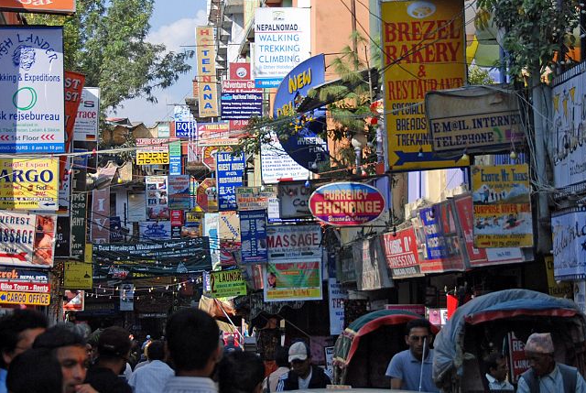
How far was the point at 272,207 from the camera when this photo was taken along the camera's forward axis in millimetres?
33164

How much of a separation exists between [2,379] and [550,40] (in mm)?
10653

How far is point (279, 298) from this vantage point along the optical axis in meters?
28.9

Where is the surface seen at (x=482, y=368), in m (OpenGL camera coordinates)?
(2.06, -1.86, -13.82)

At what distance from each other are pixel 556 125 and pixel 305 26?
1794 cm

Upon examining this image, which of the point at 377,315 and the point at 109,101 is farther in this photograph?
the point at 109,101

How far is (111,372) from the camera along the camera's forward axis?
304 inches

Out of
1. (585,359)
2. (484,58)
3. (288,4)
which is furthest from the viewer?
(288,4)

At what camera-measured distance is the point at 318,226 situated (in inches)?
1153

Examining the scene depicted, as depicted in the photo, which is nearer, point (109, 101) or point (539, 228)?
point (539, 228)

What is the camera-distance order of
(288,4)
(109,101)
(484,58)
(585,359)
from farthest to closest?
(109,101)
(288,4)
(484,58)
(585,359)

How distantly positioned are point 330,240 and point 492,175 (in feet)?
55.5

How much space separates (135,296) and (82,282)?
26261mm

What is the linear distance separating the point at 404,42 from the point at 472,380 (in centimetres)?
717

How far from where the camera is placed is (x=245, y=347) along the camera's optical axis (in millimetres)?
33208

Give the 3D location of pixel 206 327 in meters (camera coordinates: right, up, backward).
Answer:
(-0.36, -0.55, -5.33)

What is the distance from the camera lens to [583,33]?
16.0 meters

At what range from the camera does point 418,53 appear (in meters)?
19.0

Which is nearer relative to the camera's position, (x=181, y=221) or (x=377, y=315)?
(x=377, y=315)

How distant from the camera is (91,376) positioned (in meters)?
7.57

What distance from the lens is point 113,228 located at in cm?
6656

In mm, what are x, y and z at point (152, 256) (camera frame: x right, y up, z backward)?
(-5097, -2184, -46219)

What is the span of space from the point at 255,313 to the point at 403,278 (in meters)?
14.5
